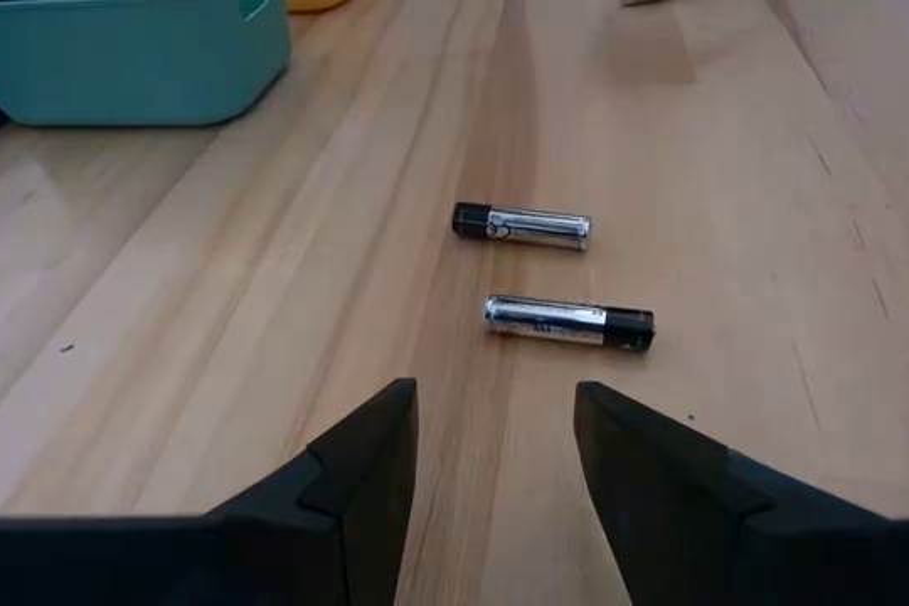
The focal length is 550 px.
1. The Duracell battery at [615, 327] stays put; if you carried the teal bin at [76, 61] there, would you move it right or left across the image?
right
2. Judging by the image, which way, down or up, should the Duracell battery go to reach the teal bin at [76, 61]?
up
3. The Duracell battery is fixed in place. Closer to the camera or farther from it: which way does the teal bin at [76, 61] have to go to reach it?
closer
